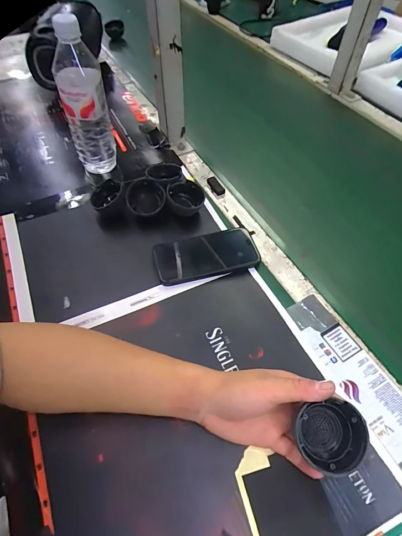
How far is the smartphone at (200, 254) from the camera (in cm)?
47.0
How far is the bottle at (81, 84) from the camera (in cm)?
51.5
